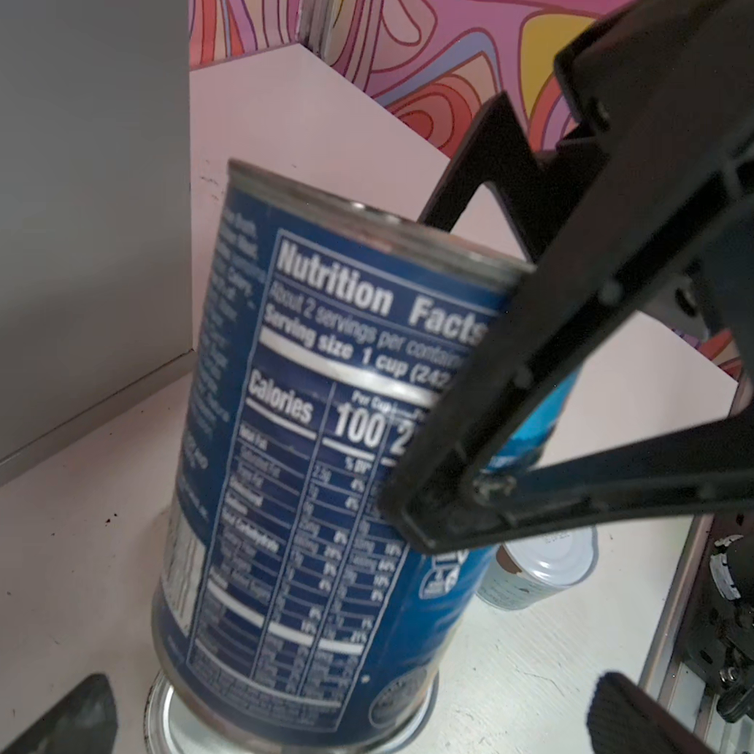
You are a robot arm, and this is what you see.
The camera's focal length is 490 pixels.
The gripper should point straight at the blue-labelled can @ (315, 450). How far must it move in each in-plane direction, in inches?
0.2 to the left and 1.8 up
